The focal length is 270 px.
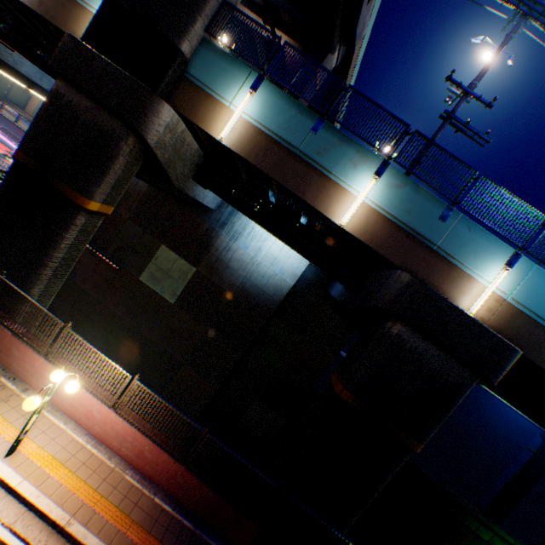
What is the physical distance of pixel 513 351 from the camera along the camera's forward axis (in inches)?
322

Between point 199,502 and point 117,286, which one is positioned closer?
point 199,502

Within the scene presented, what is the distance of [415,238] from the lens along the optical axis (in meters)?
9.04

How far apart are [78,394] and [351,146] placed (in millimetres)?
11310

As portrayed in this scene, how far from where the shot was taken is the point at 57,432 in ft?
24.3

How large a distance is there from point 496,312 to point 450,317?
205cm

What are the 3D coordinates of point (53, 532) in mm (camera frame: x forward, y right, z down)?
(5844, -4702, 5579)

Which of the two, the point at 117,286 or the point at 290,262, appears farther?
the point at 117,286

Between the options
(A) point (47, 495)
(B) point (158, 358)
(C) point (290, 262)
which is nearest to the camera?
(A) point (47, 495)

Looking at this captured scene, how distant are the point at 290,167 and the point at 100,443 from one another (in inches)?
403

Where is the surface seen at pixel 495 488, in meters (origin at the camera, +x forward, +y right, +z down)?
(39.44, 32.23, 31.24)

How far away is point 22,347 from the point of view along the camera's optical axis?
26.0 feet

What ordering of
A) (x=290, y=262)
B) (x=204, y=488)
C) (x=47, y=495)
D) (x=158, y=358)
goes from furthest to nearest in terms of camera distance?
(x=158, y=358)
(x=290, y=262)
(x=204, y=488)
(x=47, y=495)

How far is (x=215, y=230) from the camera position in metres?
18.6

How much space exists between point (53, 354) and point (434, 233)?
1222 cm

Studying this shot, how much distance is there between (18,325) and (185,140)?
27.8ft

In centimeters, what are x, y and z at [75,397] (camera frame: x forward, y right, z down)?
(786, -569, 360)

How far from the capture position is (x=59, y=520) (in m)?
5.91

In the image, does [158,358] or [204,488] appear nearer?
[204,488]

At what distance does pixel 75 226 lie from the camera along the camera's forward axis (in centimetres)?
959

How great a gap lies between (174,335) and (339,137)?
53.8 ft

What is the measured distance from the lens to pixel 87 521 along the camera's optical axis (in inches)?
244

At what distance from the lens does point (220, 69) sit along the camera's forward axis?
9281 millimetres
